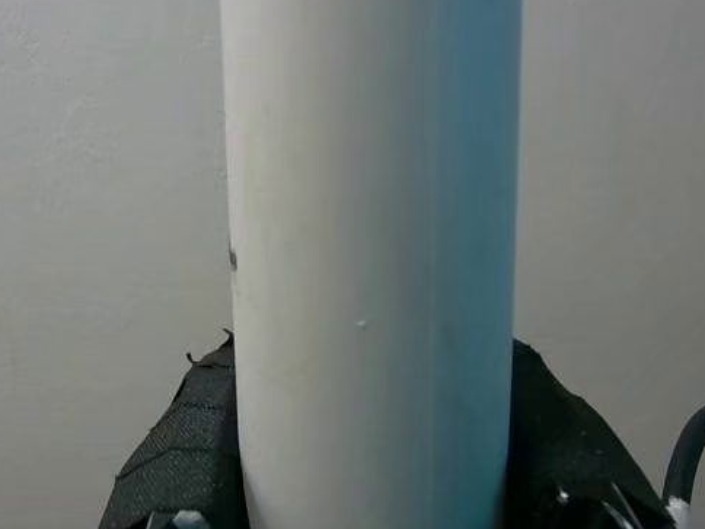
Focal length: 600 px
How far is the leg located at 372,270 from where the picture was taken?
Options: 18 mm | 27 mm | 58 mm | 39 mm
58 mm

Verify: the surface at 383,322 has smaller depth from the camera than the surface at 3,432.
Options: No | Yes
Yes

Can you estimate how far the surface at 3,432 is from the leg located at 372,270?
Options: 810 mm | 404 mm | 1622 mm
404 mm

